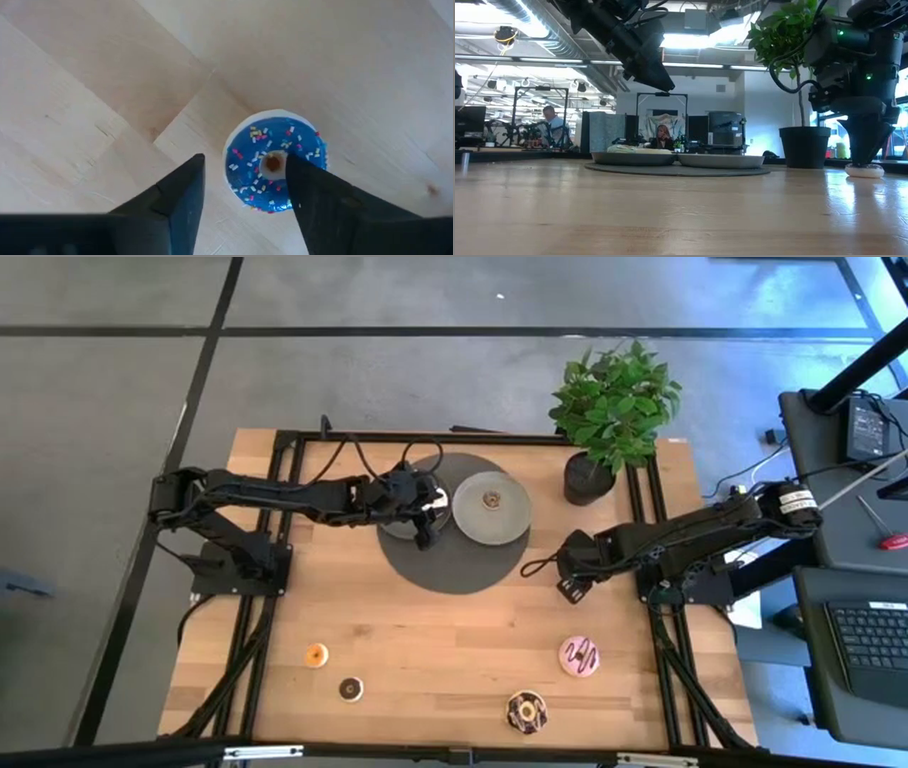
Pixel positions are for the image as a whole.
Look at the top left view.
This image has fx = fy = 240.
(1) Find the distance between the blue sprinkled donut at x=260, y=162 and the camera. [centimetres] Number only.
Solution: 10.0
(2) Who's farther from the camera here, the point at x=315, y=207 or the point at x=125, y=157?
Solution: point at x=125, y=157
(3) Could you estimate how far the point at x=173, y=154 is from the camera, in centimetres? Number only.
Solution: 12.3
(4) Compute the depth of the point at x=225, y=88 in camera coordinates. [centimetres] Number only.
Solution: 11.7
(5) Estimate depth: the point at x=363, y=116. [centimetres] Number only.
Solution: 11.9
(6) What's the distance to the point at x=240, y=192 from the camera position, in centimetres? Number only.
Solution: 10.2
(7) Estimate how far from the lens the point at x=123, y=47 is. [centimetres] Number only.
Solution: 11.3
